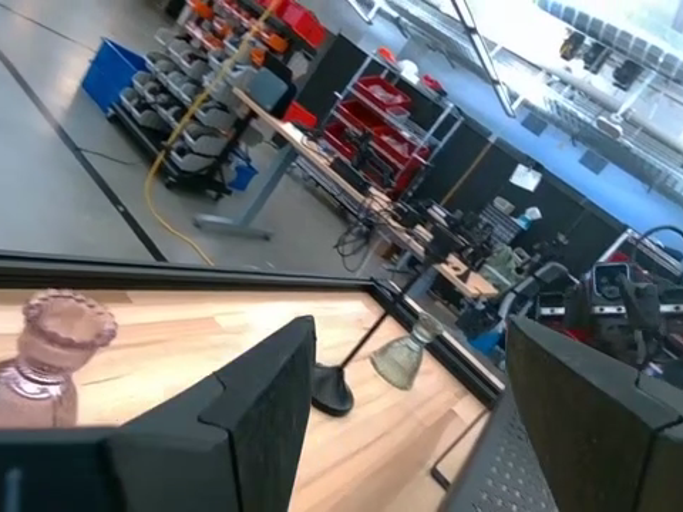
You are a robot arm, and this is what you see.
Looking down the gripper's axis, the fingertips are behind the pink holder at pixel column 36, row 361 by 7.5 centimetres.
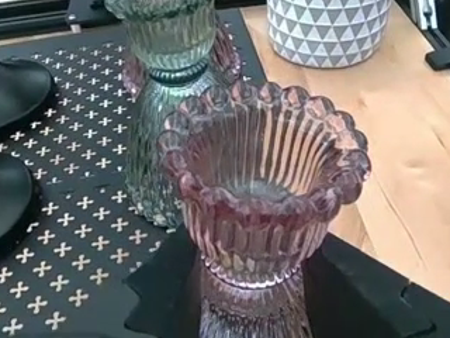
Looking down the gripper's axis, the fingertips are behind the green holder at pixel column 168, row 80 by 6.9 centimetres.
